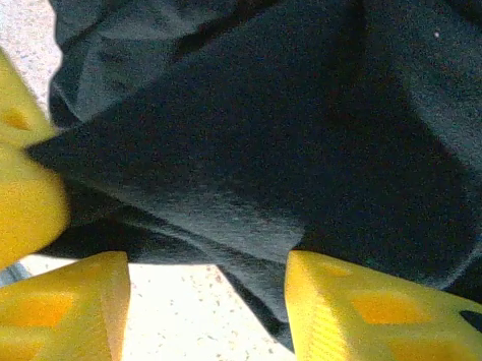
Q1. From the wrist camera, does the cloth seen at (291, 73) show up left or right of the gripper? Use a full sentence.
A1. With respect to the fingers, the cloth seen at (291, 73) is located on the right.

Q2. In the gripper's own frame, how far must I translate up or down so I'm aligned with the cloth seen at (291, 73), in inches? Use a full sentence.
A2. The up/down move of the end effector in its own frame that lines it up with the cloth seen at (291, 73) is 1.5 in up.

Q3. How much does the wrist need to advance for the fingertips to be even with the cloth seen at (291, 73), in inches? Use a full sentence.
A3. The fingertips would draw level with the cloth seen at (291, 73) after a forward move of 1.1 in.

